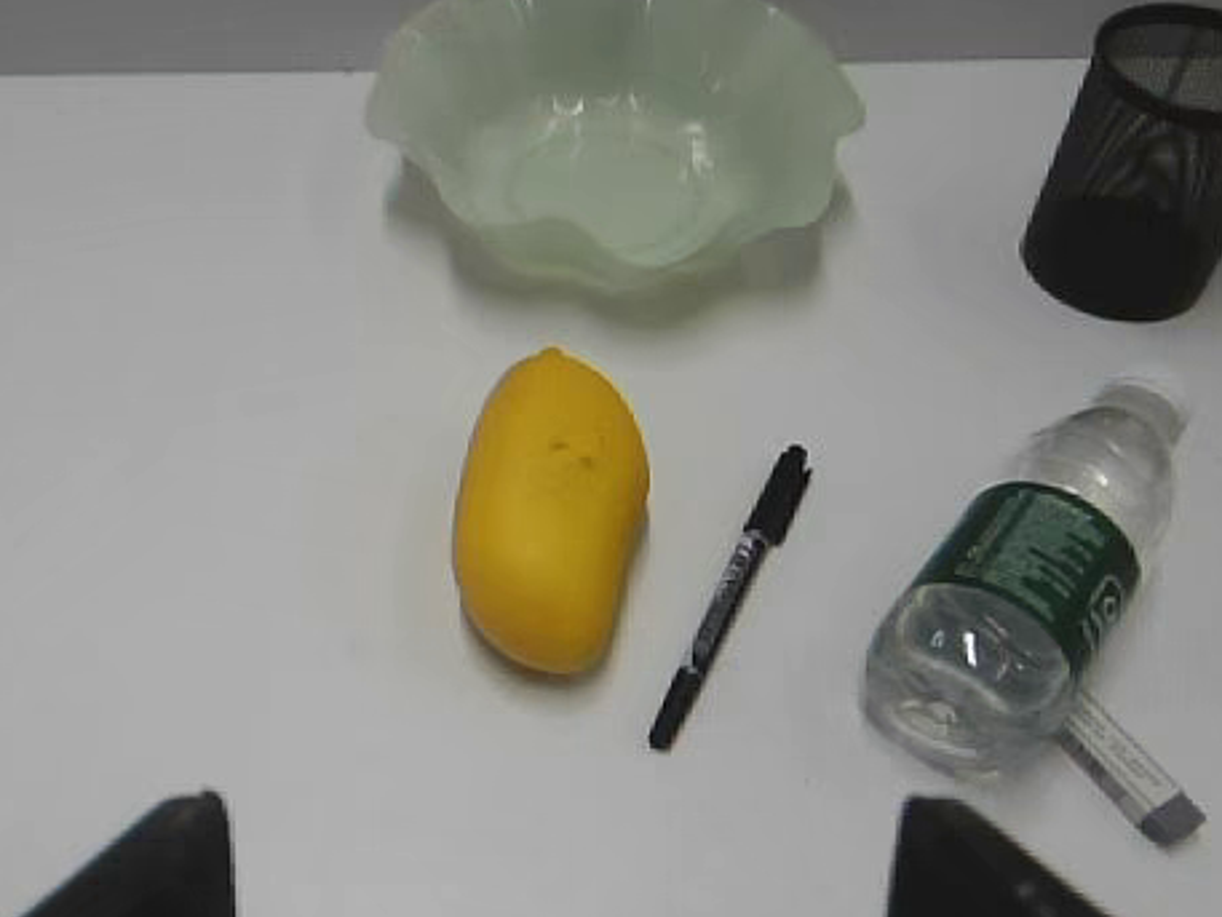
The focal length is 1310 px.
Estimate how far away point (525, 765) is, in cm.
42.3
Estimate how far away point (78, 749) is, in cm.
42.4
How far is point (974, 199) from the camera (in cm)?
61.5
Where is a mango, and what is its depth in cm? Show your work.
Pixel: (554, 477)
Edges: (461, 488), (637, 532)
Apparent size = √((637 − 461)² + (532 − 488)²) = 181 px
Real size ≈ 6.2 cm
Distance = focal length × real size ÷ apparent size = 1310 × 6.2 ÷ 181 = 44.9 cm
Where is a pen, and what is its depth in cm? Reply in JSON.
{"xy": [768, 525], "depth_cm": 47.8}
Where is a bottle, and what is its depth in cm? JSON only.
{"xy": [982, 653], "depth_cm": 39.4}
